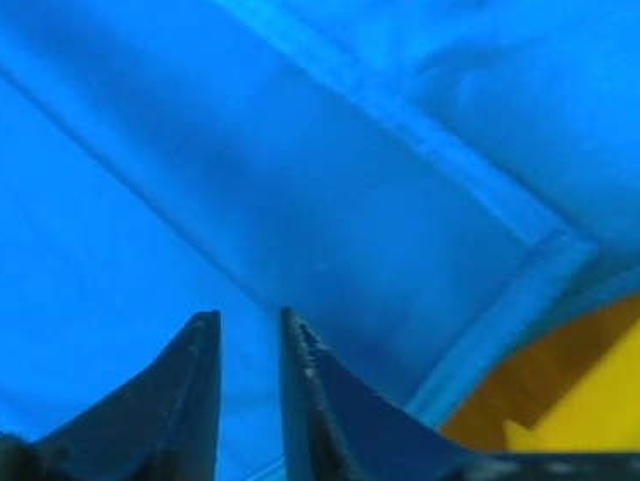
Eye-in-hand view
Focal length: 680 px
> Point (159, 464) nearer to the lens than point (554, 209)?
yes
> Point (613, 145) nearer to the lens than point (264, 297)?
yes
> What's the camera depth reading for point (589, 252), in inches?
6.6
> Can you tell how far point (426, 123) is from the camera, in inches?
6.5
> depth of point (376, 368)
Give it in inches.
7.3
